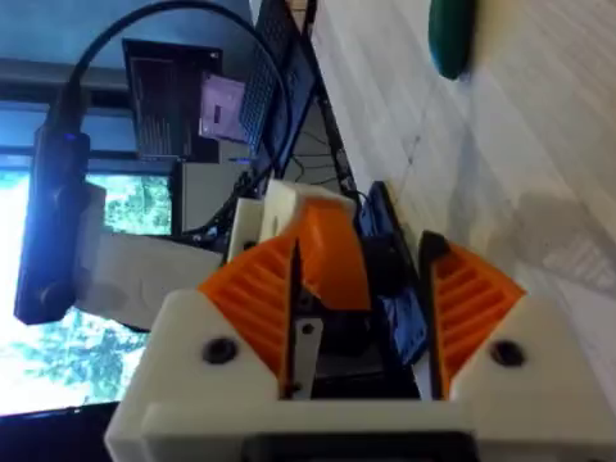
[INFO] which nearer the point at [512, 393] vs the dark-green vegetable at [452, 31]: the point at [512, 393]
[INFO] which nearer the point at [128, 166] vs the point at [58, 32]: the point at [58, 32]
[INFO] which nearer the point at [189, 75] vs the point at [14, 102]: the point at [189, 75]
